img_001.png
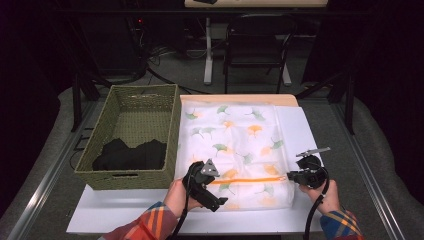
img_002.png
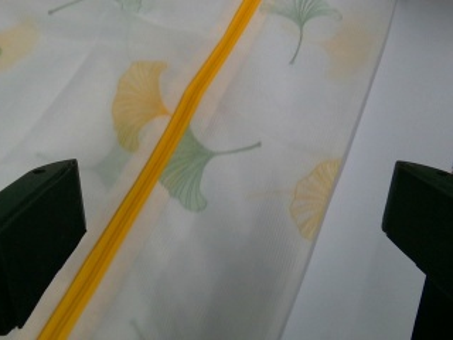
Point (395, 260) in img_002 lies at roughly 7 inches from the camera.
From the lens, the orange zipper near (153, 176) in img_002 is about 6 inches away.
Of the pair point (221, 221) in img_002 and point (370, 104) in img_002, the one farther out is point (370, 104) in img_002.
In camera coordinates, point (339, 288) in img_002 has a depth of 6 inches.
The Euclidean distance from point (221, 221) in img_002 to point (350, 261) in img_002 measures 3 inches.
